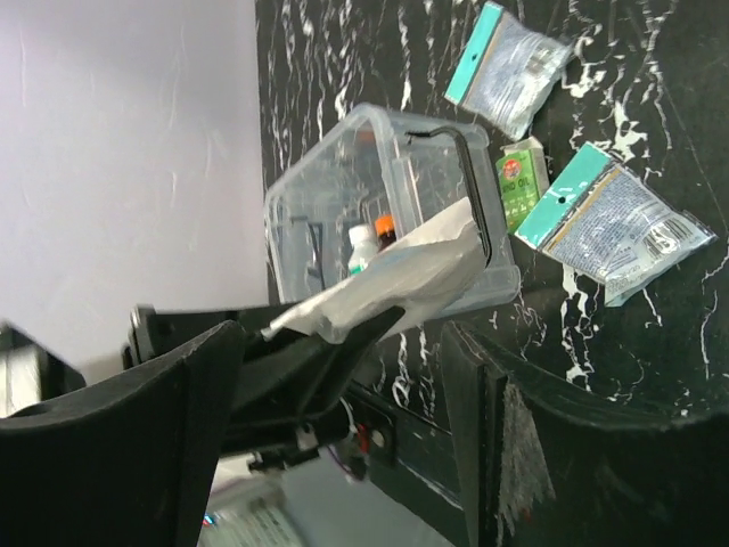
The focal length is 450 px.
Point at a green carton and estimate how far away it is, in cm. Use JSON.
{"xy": [523, 184], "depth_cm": 33.1}
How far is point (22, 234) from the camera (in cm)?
62.6
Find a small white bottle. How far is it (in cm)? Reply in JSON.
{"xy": [362, 244], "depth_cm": 48.7}
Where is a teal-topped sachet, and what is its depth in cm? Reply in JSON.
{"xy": [518, 68], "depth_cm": 33.2}
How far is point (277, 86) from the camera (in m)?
0.696
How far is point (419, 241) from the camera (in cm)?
17.4
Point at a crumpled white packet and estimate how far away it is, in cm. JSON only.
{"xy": [416, 268], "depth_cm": 18.1}
